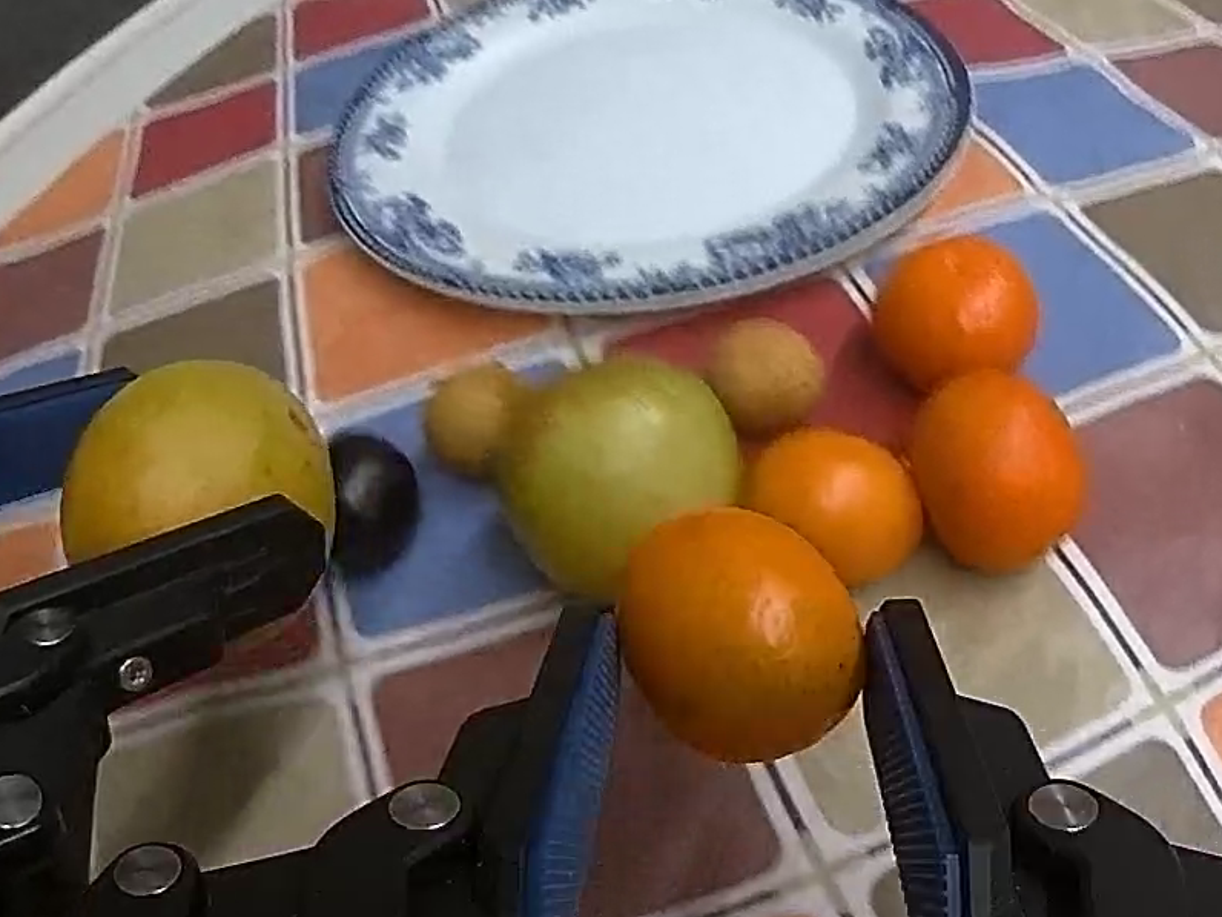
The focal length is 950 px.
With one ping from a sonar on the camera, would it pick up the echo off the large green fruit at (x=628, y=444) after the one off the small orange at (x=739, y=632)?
Yes
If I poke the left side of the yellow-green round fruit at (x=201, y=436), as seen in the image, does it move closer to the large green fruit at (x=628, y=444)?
Yes
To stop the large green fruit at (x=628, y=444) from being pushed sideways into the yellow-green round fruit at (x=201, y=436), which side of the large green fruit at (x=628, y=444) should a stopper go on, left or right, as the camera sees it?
Left
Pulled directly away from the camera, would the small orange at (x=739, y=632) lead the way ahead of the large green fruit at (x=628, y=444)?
No
